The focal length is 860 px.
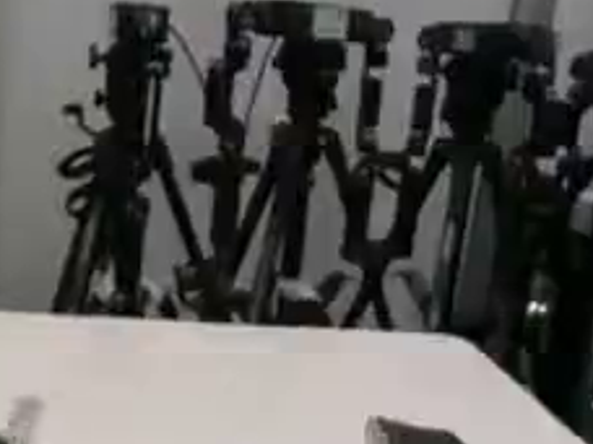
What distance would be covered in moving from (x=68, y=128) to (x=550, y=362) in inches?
36.84

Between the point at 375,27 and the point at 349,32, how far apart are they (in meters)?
0.069

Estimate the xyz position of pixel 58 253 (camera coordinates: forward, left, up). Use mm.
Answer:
(1627, 463, -60)

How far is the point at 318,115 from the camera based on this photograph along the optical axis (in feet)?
4.224

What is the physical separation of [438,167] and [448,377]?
0.798m

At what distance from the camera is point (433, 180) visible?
144.3 cm

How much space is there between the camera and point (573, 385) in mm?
1407

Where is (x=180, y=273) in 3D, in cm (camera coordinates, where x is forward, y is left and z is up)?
(123.5, 17.0, -7.5)

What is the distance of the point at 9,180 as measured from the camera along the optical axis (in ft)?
5.144

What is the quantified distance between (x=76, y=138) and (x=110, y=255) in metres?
0.555

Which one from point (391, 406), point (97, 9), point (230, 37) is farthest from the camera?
point (97, 9)

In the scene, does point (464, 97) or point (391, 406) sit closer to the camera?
point (391, 406)

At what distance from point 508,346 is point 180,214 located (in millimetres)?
511

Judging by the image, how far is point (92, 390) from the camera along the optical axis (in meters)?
0.554

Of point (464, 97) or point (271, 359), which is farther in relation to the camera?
point (464, 97)

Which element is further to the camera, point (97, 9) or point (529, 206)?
point (97, 9)

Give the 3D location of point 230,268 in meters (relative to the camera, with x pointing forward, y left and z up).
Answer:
(1.259, 0.100, -0.069)

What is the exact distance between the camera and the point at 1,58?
5.038 feet

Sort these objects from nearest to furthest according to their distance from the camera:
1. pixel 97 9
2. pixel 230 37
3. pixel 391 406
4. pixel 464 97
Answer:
pixel 391 406, pixel 230 37, pixel 464 97, pixel 97 9

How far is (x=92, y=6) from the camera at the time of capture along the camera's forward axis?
5.173ft

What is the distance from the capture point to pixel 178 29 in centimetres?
164.7

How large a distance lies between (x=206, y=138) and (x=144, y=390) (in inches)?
43.55

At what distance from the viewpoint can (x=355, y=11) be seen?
1.319 metres
